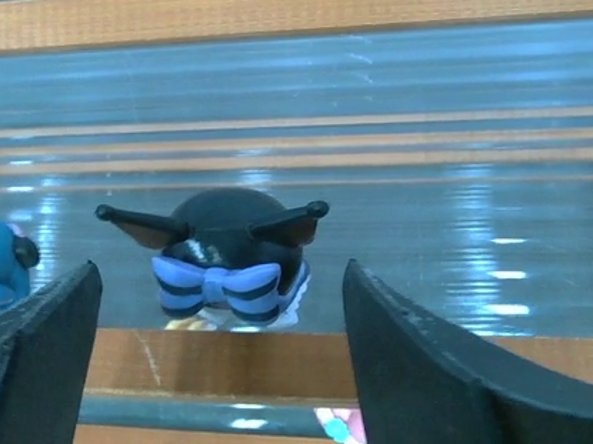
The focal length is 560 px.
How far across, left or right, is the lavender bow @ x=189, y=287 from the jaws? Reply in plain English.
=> 7 mm to the left, approximately.
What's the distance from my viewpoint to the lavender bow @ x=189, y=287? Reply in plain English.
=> Depth: 126 mm.
